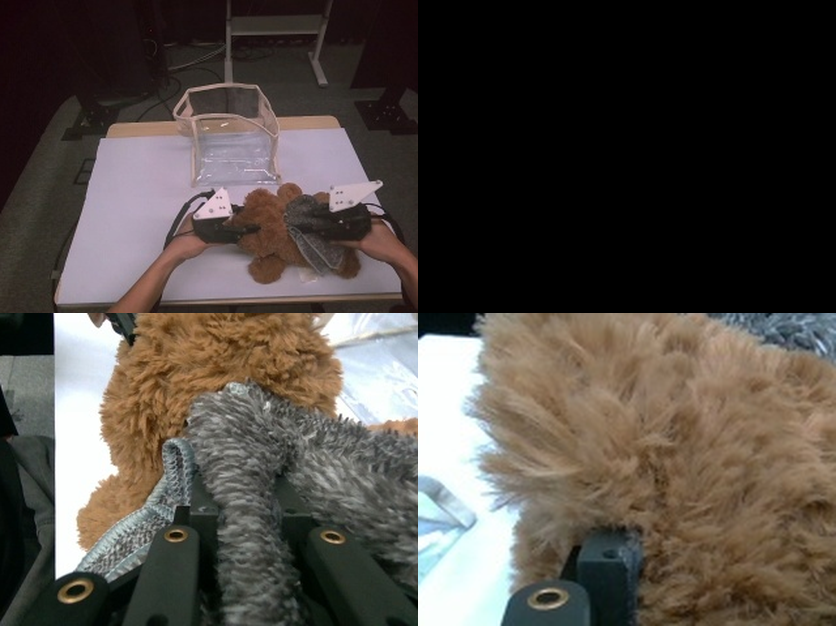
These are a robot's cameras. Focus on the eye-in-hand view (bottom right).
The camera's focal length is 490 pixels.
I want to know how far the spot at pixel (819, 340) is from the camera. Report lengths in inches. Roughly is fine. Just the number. 6
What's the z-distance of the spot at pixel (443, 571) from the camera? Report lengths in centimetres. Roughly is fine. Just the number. 27
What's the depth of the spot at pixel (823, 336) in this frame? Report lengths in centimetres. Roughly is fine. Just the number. 16
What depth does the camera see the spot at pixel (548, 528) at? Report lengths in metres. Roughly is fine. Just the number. 0.10
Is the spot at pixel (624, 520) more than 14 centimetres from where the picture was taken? Nope
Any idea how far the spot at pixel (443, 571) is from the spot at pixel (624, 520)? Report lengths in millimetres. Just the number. 213
